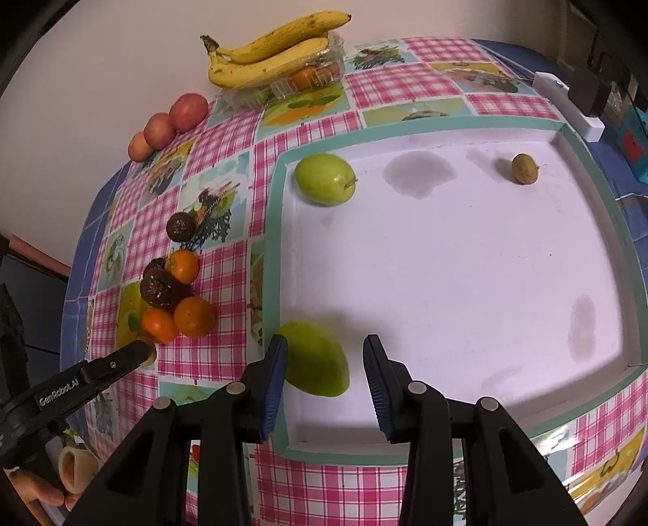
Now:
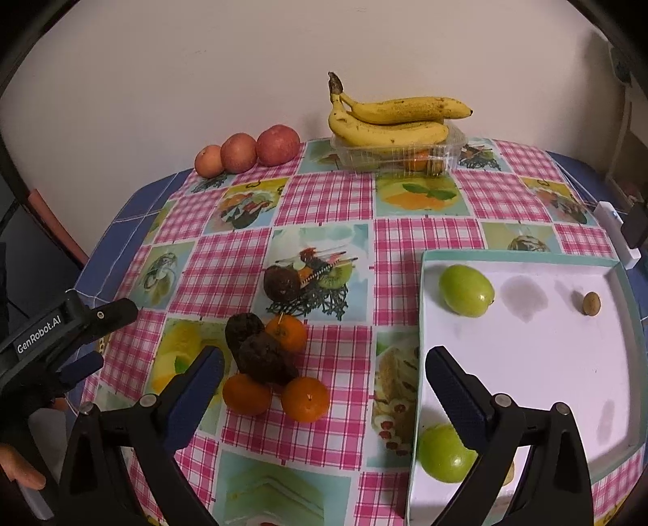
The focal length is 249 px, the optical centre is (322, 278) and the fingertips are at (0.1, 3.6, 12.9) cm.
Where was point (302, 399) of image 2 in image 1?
[184, 316]
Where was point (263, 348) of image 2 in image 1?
[150, 280]
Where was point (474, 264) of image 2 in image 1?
[338, 150]
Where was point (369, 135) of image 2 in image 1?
[242, 74]
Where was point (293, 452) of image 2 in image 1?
[200, 370]
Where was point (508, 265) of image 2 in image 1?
[389, 142]
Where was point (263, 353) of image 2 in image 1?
[151, 286]
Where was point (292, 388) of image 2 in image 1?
[178, 308]
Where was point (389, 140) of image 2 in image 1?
[261, 70]
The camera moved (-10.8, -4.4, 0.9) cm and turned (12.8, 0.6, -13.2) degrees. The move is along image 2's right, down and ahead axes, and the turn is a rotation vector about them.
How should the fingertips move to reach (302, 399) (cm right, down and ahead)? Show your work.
In image 1: (184, 316)
Lens distortion: too large to triangulate
Depth: about 16.0 cm
Right of the camera: about -1.5 cm
Down from the camera: about 8.5 cm
Offset = (right, down, depth) - fingertips = (-1.5, 8.5, 16.0) - (0.1, 3.6, 12.9) = (-1.6, 4.9, 3.1) cm
Is that point where the fingertips would close? no
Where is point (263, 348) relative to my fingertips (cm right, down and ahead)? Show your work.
In image 1: (150, 280)
Lens distortion: too large to triangulate
Depth: about 16.4 cm
Right of the camera: about -4.1 cm
Down from the camera: about 4.9 cm
Offset = (right, down, depth) - fingertips = (-4.1, 4.9, 16.4) - (0.1, 3.6, 12.9) = (-4.2, 1.3, 3.5) cm
Is that point where the fingertips would close? no
